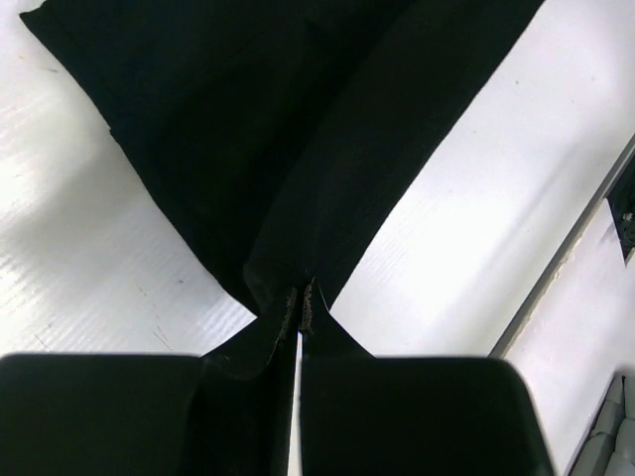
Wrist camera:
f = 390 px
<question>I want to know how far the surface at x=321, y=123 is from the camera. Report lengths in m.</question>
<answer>Approximately 0.260 m.</answer>
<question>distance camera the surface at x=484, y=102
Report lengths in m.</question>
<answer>Approximately 0.350 m.</answer>
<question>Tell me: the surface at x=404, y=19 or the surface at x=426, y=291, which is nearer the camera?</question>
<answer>The surface at x=404, y=19.</answer>
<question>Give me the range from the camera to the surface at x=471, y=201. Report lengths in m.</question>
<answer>Approximately 0.359 m.</answer>
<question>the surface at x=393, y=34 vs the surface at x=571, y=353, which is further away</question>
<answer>The surface at x=571, y=353.</answer>
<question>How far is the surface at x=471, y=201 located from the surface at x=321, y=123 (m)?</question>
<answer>Approximately 0.176 m.</answer>
